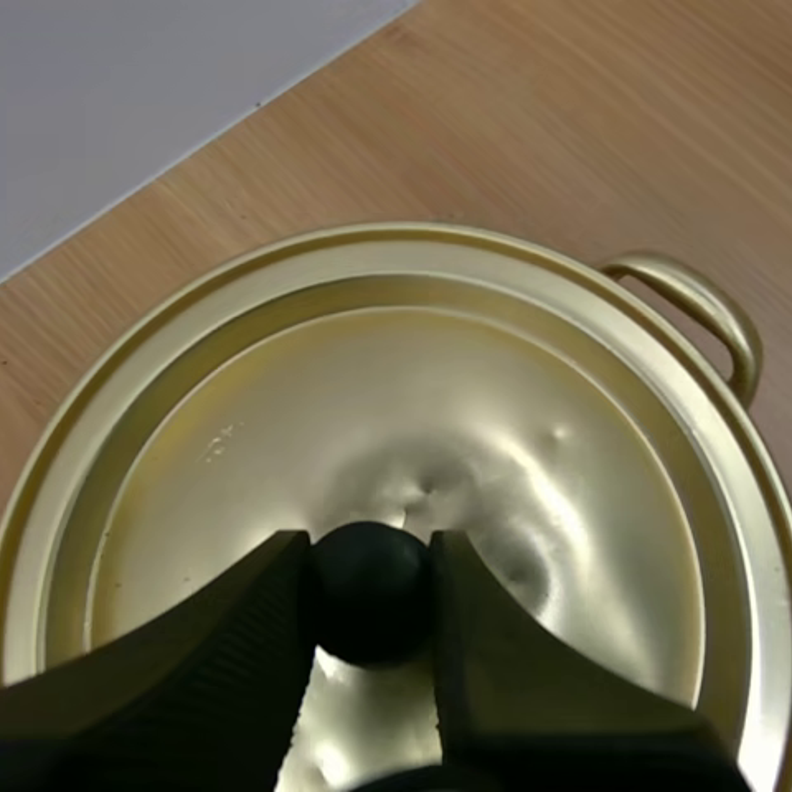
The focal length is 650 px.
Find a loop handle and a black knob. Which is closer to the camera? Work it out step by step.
Loop handle: pixel (710, 315), depth ~ 14.5 cm
Black knob: pixel (372, 591), depth ~ 11.5 cm
Comparison: 11.5 < 14.5
Closer to the camera: black knob
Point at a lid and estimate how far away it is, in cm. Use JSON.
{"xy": [446, 388], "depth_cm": 14.7}
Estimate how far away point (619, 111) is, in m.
0.276
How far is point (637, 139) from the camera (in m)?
0.271
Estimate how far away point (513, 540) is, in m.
0.142
